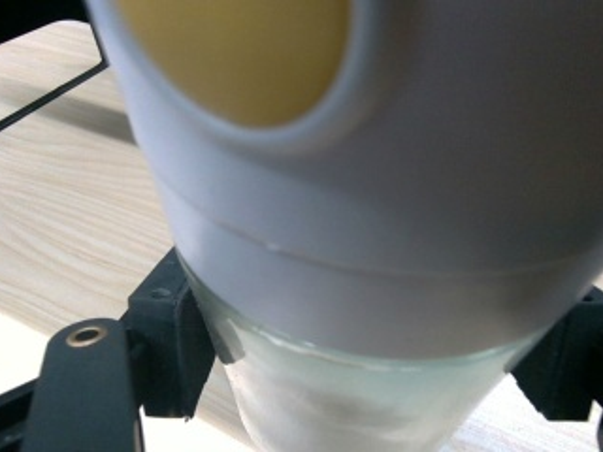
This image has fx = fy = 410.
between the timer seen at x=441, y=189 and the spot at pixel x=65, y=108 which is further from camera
spot at pixel x=65, y=108
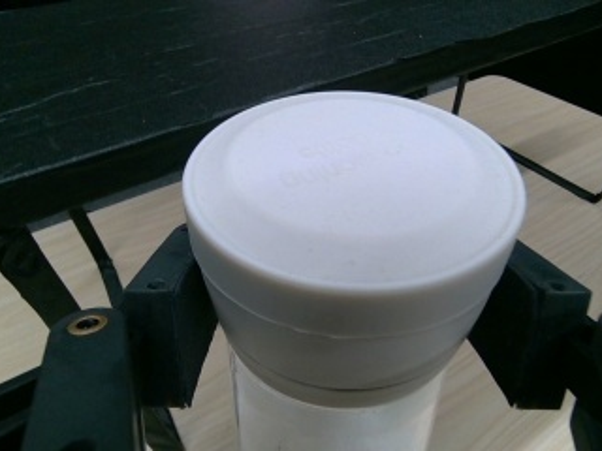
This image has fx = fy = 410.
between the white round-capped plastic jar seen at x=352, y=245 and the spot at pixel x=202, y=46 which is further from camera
spot at pixel x=202, y=46
